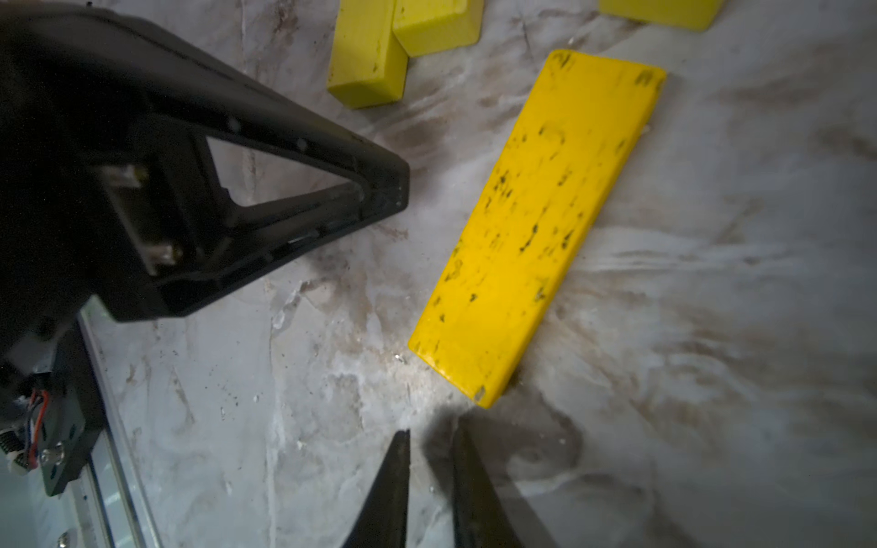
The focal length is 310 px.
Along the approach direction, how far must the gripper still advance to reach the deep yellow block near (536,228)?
1.5 cm

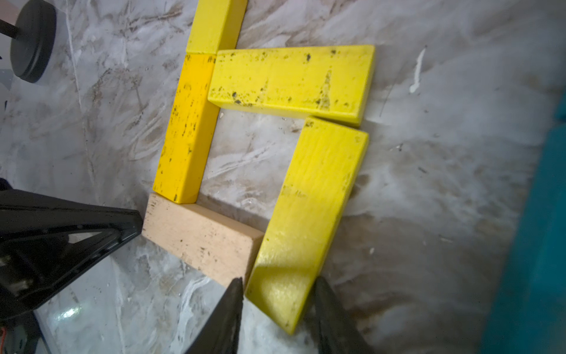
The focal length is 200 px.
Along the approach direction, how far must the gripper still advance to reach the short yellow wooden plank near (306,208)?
1.3 cm

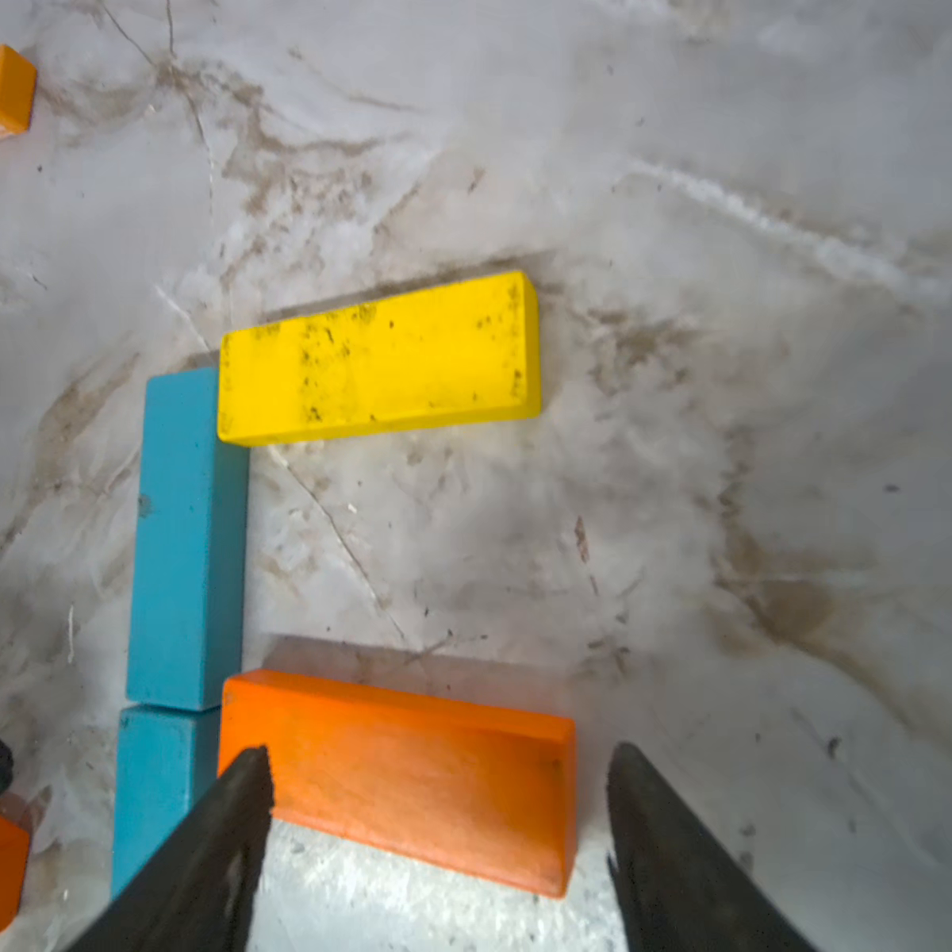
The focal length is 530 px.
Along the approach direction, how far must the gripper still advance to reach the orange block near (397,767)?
1.5 cm

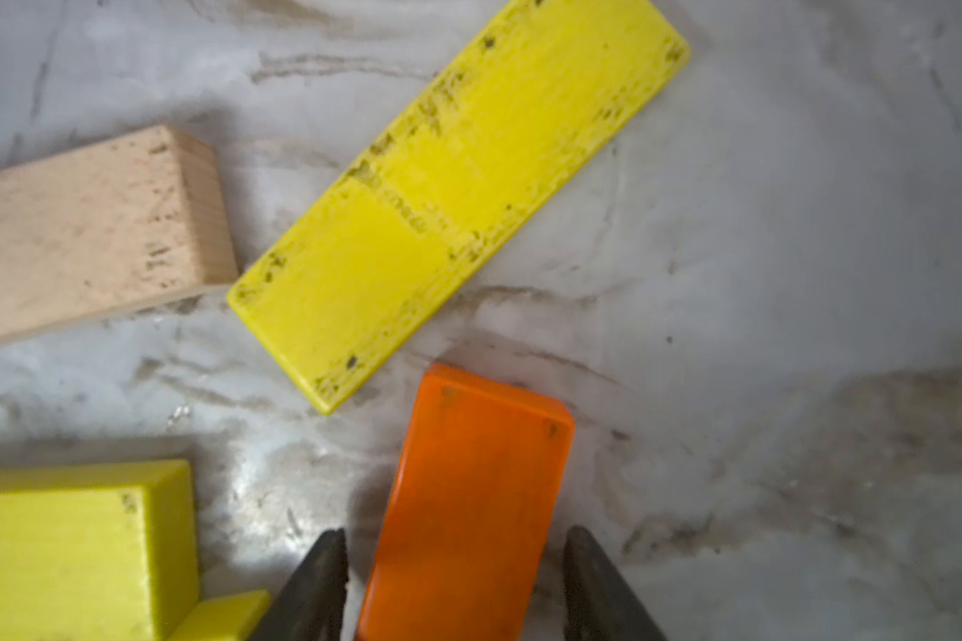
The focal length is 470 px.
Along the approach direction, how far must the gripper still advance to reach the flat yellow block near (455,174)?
2.1 cm

